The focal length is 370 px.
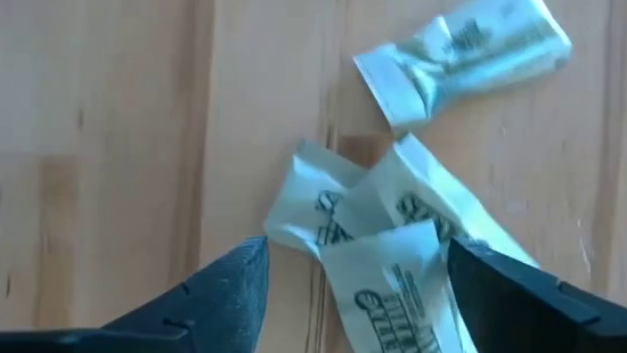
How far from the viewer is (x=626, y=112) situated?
110 mm

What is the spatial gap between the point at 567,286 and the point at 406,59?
0.078 m

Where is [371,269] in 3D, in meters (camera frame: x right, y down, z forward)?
(0.018, 0.028, 0.112)

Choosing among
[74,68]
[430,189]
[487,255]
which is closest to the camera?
[487,255]

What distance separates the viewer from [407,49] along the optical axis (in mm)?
117

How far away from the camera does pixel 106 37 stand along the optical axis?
13.0cm

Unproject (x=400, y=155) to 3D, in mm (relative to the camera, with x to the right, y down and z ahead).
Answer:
(27, -6, 113)

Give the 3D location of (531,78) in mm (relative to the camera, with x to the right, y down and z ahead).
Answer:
(68, -31, 113)

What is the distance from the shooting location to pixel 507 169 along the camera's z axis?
0.375 feet

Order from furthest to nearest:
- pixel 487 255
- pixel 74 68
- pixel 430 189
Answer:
pixel 74 68
pixel 430 189
pixel 487 255

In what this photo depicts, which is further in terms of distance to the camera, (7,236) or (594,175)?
(7,236)

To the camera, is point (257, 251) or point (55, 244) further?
point (55, 244)

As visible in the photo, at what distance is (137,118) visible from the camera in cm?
12.8

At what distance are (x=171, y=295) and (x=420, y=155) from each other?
0.259 ft

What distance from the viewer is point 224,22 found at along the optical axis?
125 millimetres

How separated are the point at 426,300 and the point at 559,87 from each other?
0.255 ft

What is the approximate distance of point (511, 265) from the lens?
0.267 feet

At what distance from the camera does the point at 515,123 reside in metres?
0.114

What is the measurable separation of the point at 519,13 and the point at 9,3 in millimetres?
171

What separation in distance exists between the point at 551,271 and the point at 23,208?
18.0cm

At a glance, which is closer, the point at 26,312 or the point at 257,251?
the point at 257,251

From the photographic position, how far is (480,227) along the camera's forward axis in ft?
0.359

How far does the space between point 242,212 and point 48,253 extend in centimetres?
7.2
